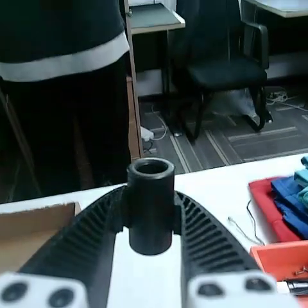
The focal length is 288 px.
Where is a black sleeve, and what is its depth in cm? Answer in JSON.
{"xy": [151, 186], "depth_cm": 12.7}
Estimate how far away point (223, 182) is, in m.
0.498
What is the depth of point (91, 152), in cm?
101.1
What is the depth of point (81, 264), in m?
0.088
